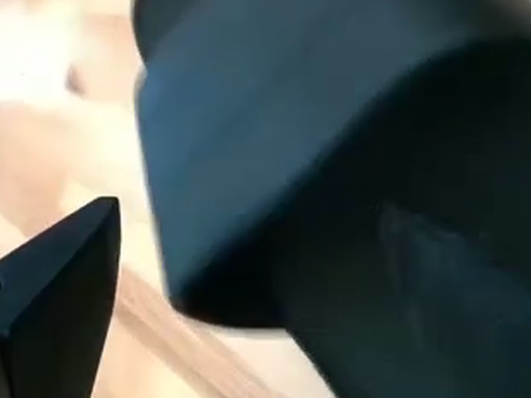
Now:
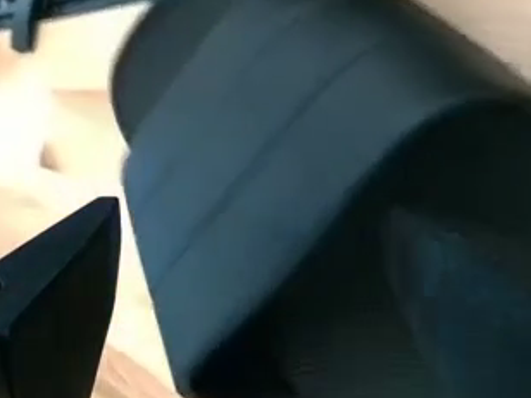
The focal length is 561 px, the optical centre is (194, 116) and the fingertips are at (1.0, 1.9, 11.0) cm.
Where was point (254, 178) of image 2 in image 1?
[258, 104]
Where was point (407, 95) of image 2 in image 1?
[417, 29]
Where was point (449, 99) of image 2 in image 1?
[461, 35]
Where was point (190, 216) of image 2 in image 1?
[193, 138]
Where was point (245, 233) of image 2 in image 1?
[244, 157]
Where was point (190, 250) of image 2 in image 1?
[191, 173]
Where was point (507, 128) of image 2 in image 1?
[523, 71]
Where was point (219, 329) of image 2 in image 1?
[215, 247]
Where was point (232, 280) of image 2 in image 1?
[230, 202]
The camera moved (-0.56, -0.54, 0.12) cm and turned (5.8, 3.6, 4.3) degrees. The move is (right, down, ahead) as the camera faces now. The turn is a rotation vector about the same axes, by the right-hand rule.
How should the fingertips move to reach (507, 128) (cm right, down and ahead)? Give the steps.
In image 1: (523, 71)
Lens distortion: small
With the camera's turn undone = (523, 71) rotated by (-5.8, -3.6, -4.3) degrees = (474, 106)
Shift in x = 474 - 507 = -33 px
Pixels from centre = 474 - 194 = 280 px
Depth = (focal length * move right - pixels from centre * move ahead) / shift = (561 * (-0.56) - 280 * 0.12) / (-33) = (-314.16 - 33.6) / (-33) = -347.76 / (-33) = 10.5 cm
Right of the camera = (x - centre x) * depth / focal length = (507 - 194) * 10.5 / 561 = 5.9 cm
Down from the camera = (y - centre y) * depth / focal length = (128 - 116) * 10.5 / 561 = 0.2 cm
From the fingertips = (right, down, depth) - fingertips = (5.9, 0.2, 10.5) - (1.0, 1.9, 11.0) = (4.9, -1.7, -0.5) cm
Is that point where the fingertips would close? maybe
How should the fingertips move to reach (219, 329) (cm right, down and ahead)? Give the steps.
In image 1: (215, 247)
Lens distortion: small
With the camera's turn undone = (215, 247) rotated by (-5.8, -3.6, -4.3) degrees = (192, 308)
Shift in x = 192 - 219 = -27 px
Pixels from centre = 192 - 194 = -2 px
Depth = (focal length * move right - pixels from centre * move ahead) / shift = (561 * (-0.56) - (-2) * 0.12) / (-27) = (-314.16 - (-0.24)) / (-27) = -313.92 / (-27) = 11.6 cm
Right of the camera = (x - centre x) * depth / focal length = (219 - 194) * 11.6 / 561 = 0.5 cm
Down from the camera = (y - centre y) * depth / focal length = (329 - 116) * 11.6 / 561 = 4.4 cm
From the fingertips = (right, down, depth) - fingertips = (0.5, 4.4, 11.6) - (1.0, 1.9, 11.0) = (-0.5, 2.5, 0.6) cm
Is that point where the fingertips would close? no
